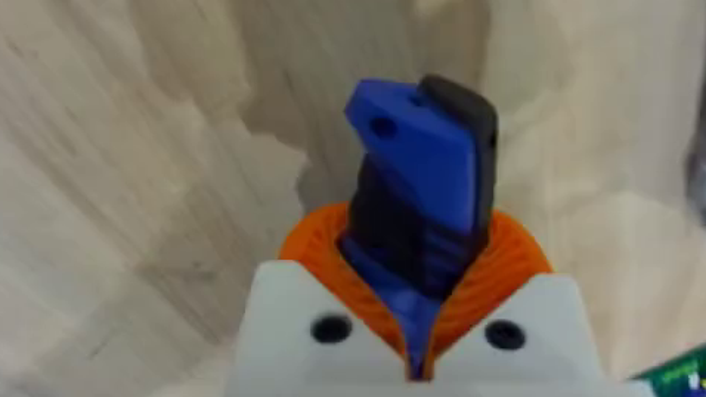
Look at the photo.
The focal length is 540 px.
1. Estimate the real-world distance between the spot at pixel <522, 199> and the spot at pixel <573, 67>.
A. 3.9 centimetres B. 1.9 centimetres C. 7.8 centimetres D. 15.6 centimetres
C. 7.8 centimetres
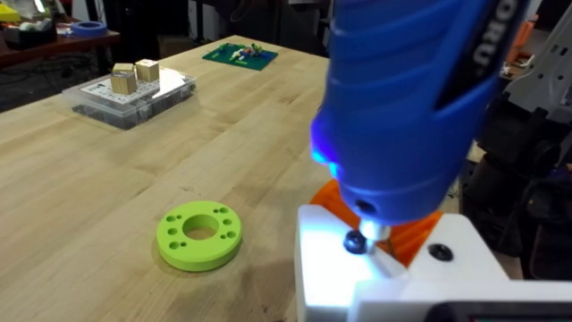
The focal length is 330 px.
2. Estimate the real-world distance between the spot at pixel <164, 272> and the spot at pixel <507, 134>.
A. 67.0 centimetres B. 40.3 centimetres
B. 40.3 centimetres
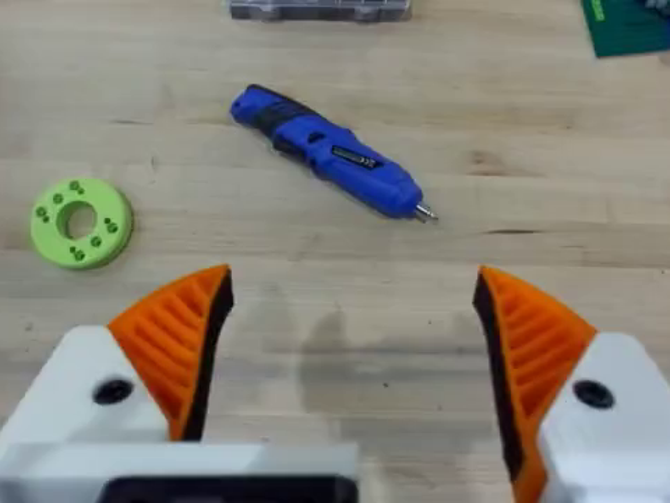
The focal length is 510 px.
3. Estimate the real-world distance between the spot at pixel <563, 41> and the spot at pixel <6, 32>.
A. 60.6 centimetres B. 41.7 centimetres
A. 60.6 centimetres
